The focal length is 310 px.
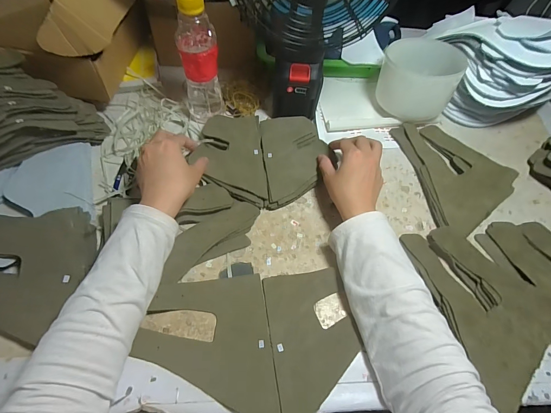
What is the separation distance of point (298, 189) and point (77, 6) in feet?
1.178

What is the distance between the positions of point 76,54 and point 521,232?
2.123 feet

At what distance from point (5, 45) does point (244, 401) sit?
0.534m

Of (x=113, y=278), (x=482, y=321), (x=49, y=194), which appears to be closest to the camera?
(x=113, y=278)

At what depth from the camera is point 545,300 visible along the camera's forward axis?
36.1cm

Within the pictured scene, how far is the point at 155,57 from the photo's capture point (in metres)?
0.563

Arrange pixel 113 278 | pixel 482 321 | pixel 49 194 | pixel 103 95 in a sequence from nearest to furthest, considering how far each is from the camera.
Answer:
pixel 113 278, pixel 482 321, pixel 49 194, pixel 103 95

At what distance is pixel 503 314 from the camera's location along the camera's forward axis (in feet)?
1.181

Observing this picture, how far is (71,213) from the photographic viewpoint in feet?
1.194

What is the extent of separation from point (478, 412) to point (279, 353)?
18.4cm

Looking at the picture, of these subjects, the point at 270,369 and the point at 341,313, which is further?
the point at 341,313

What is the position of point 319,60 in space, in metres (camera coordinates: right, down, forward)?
(0.064, -0.216, 0.452)

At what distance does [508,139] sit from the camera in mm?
541

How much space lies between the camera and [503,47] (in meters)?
0.460

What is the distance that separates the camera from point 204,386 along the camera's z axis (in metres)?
0.318

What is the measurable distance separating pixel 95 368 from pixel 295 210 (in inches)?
11.30

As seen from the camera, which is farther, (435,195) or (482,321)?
(435,195)

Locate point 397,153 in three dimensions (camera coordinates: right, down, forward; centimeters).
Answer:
(20.2, -8.8, 50.5)

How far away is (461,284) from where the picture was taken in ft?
1.265

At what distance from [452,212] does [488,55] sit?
25.5 cm

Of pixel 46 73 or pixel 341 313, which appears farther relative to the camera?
pixel 46 73

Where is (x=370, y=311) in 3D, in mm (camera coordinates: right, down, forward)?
(104, 115, 334)

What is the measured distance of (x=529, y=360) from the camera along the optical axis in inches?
13.10
